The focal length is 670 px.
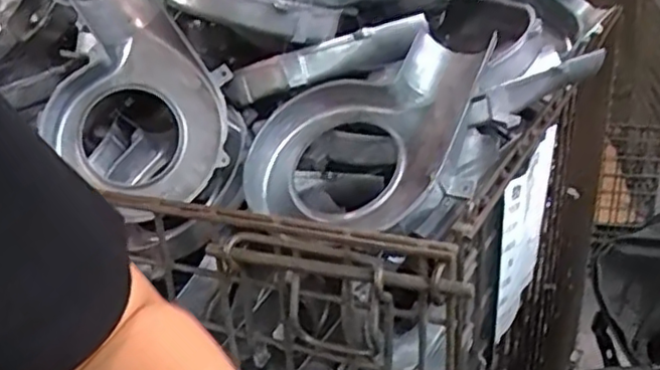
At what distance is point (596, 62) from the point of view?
578mm

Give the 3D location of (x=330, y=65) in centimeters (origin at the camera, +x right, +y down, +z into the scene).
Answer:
(0.0, -10.2, 57.3)

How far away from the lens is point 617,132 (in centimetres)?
234.3

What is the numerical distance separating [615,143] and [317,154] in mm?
1943

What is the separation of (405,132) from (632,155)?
1854mm

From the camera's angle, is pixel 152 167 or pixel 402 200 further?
pixel 152 167

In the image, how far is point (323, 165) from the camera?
611mm

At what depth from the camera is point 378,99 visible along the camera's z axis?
51.8 centimetres

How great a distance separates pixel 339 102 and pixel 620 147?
6.238 ft

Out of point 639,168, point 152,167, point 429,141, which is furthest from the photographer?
point 639,168

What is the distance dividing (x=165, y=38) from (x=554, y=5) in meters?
0.524

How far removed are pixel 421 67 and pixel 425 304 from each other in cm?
19.1

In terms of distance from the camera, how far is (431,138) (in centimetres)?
49.7

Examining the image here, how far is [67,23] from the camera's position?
73.9 centimetres

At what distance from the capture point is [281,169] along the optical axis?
20.47 inches

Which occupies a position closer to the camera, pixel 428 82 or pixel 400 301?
pixel 400 301

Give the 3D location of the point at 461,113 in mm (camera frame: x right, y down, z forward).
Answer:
(93, -51, 472)

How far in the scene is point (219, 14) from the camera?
511 millimetres

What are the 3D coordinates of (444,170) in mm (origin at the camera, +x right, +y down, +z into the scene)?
(76, -10, 443)

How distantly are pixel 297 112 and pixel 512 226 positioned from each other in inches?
7.84

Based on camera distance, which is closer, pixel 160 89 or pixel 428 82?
pixel 428 82

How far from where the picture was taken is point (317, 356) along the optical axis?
0.477 m

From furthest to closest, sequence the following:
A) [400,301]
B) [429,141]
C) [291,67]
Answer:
[291,67] → [429,141] → [400,301]
